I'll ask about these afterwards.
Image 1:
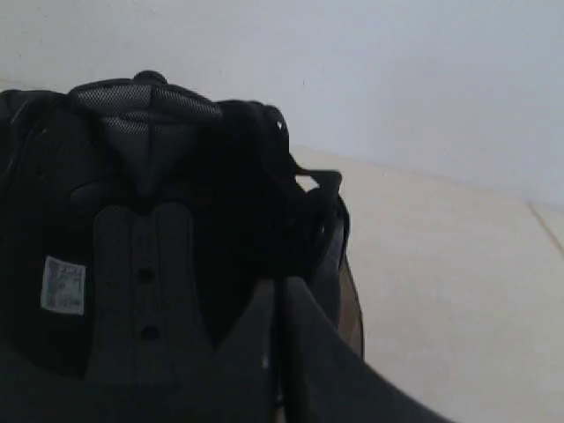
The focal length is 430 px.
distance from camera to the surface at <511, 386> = 0.365 m.
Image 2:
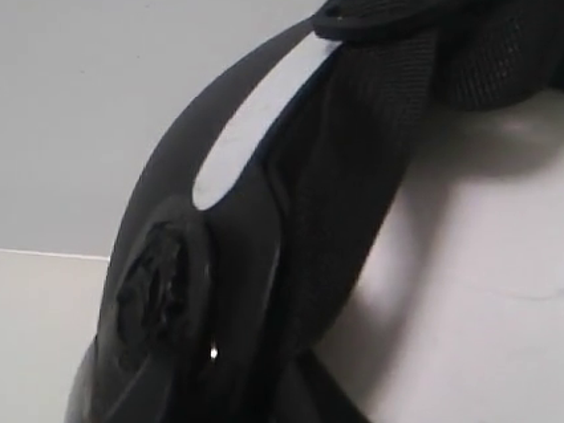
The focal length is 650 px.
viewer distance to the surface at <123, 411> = 0.090 m.
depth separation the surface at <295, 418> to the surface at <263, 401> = 0.021 m.
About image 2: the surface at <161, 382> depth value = 0.098 m.
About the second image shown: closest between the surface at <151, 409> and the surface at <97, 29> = The surface at <151, 409>.
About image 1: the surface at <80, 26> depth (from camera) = 0.635 m.
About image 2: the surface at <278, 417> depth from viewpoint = 0.099 m.
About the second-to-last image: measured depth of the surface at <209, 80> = 0.651 m.
